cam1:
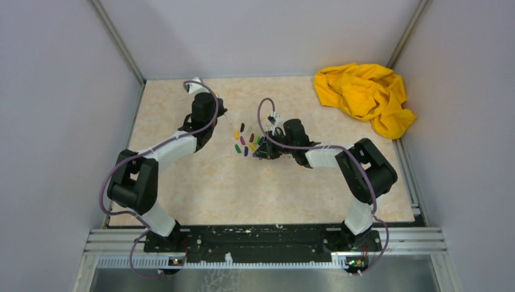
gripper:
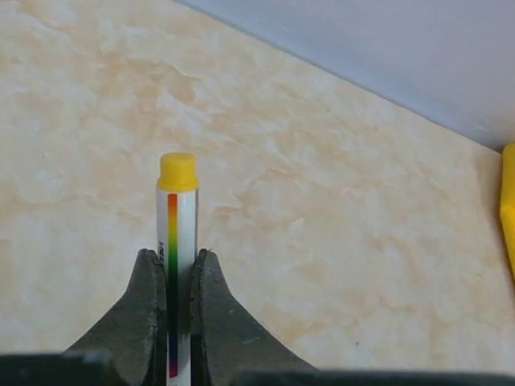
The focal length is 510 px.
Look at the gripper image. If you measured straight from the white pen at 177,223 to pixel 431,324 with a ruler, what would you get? 375 millimeters
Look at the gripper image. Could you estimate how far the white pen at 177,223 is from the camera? 122 millimeters
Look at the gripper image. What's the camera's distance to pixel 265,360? 75 millimeters
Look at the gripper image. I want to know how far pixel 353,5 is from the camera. 443 millimeters
